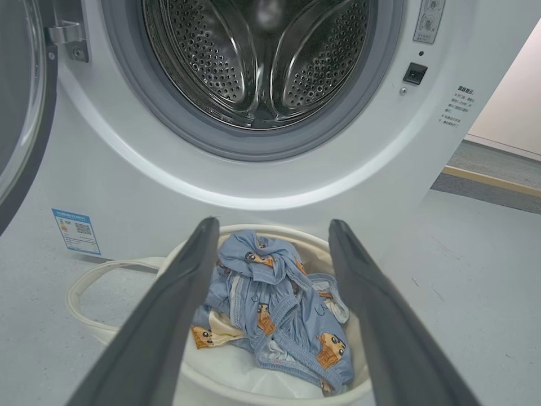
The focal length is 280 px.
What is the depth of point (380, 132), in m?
0.376
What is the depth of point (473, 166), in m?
1.176
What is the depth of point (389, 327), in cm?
6.6
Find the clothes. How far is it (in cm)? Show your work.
Location: (273, 299)
Endpoints: (266, 367), (303, 268)
Span in pixels = √((303 − 266)² + (367 − 268)²) = 106 px
Physical span ≈ 13.8 cm
Depth = focal length × physical span / span in pixels = 280 × 13.8 / 106 = 36.5 cm
